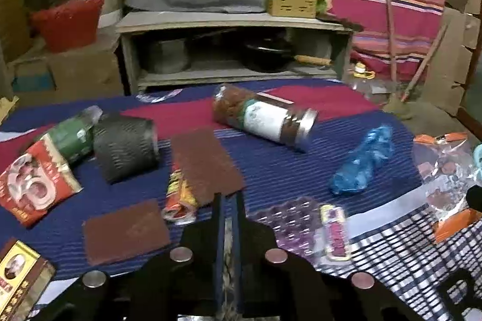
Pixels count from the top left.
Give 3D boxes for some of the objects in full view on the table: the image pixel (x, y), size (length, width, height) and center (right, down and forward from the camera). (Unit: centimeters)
- brown rectangular board: [130, 232], [8.4, 4.8, 2.0], [-11.3, 7.5, 24.8] cm
- brown rectangular board: [208, 169], [7.6, 5.5, 4.7], [-4.0, 1.1, 30.4] cm

